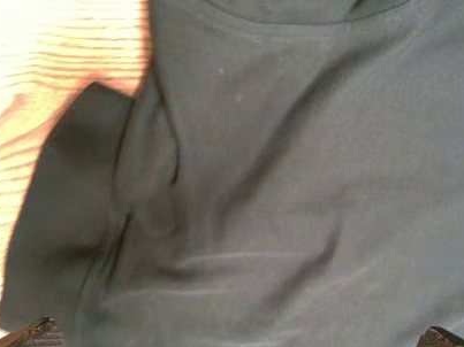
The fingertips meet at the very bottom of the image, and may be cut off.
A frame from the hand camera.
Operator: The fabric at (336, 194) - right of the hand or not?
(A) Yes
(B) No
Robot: (A) Yes
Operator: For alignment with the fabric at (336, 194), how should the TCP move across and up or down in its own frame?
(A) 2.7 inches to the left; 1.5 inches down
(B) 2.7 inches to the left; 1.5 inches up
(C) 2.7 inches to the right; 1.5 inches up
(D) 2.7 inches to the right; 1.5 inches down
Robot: (D) 2.7 inches to the right; 1.5 inches down
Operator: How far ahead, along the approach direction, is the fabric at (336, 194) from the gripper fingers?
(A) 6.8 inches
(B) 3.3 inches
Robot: (A) 6.8 inches
